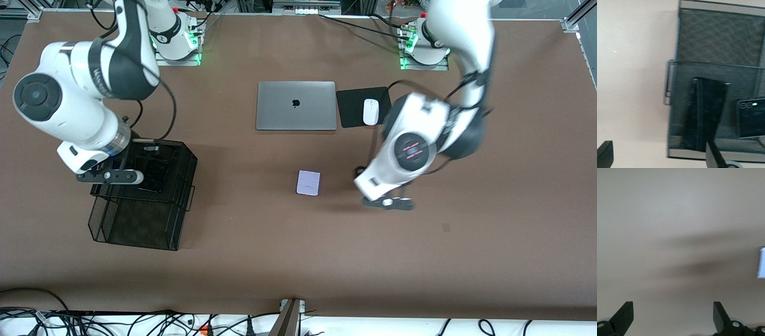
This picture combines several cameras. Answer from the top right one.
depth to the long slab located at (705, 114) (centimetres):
32.2
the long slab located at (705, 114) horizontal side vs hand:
right
